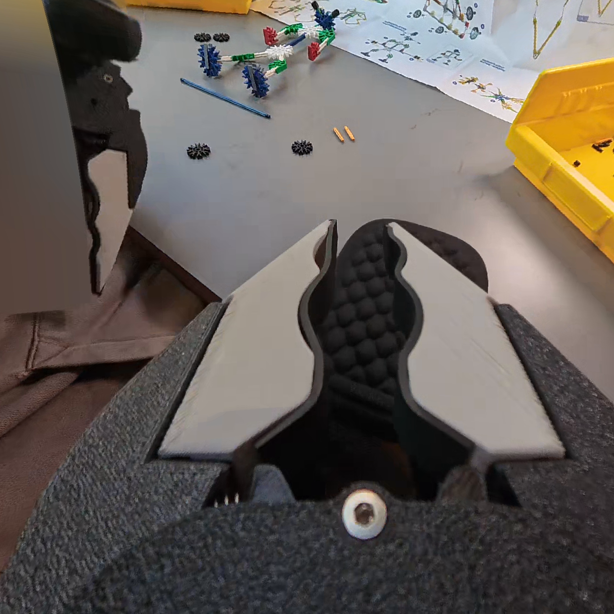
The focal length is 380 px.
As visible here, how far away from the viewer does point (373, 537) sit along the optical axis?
54mm

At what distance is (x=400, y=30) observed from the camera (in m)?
0.575

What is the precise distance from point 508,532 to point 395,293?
2.54 inches

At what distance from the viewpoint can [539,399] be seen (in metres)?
0.068

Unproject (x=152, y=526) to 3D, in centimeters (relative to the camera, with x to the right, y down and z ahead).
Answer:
(-2.1, 3.0, 6.1)

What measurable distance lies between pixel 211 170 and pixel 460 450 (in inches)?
15.58

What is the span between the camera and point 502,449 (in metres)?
0.062

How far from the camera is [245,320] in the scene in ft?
0.311

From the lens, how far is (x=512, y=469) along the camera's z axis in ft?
0.197

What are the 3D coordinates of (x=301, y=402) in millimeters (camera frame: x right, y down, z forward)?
(0, 17, 74)

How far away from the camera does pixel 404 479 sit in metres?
0.248

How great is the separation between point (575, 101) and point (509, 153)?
0.082 metres

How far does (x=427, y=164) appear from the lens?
401mm

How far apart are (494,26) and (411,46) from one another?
0.420ft

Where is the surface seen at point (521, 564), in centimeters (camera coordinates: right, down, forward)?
(2.7, 3.1, 4.7)

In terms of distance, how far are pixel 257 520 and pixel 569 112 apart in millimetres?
484

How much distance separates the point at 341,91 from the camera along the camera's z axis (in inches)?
18.97
